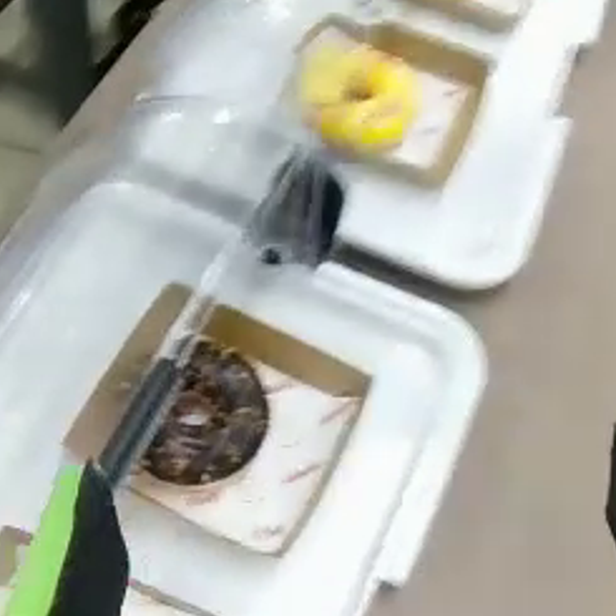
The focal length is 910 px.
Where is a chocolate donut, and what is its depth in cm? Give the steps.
Position in the image: (217, 421)
Edges: (187, 483), (243, 356)
Apparent span = √((243 − 187)² + (483 − 356)²) = 139 px
Real span ≈ 8.3 cm
Depth = focal length × real span ÷ apparent span = 910 × 8.3 ÷ 139 = 54.3 cm
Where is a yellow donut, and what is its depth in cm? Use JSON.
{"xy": [368, 114], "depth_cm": 66.5}
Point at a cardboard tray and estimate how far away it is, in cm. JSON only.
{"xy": [272, 348], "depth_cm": 56.0}
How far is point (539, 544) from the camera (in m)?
0.521
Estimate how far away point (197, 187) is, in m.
0.627
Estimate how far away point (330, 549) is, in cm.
50.5
